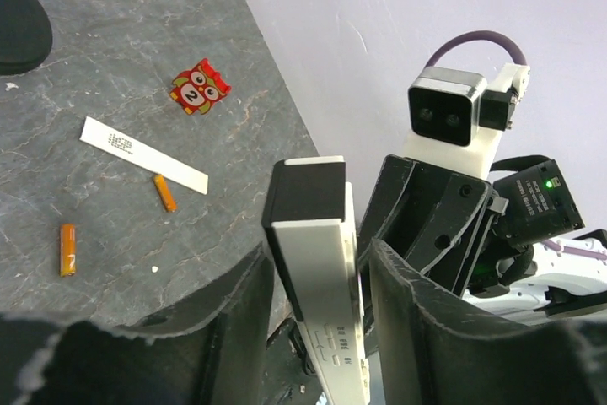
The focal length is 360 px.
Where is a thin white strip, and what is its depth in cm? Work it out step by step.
Position in the image: (106, 138)
Endpoints: (84, 128), (206, 188)
Apparent size = sqrt((206 - 84)^2 + (188 - 128)^2) = 136 px
True size: about 14.8 cm
Distance from the camera = focal length * true size / apparent size = 360 * 14.8 / 136 = 39.2 cm
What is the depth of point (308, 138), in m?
0.752
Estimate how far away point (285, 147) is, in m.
0.666
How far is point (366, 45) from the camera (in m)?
0.730
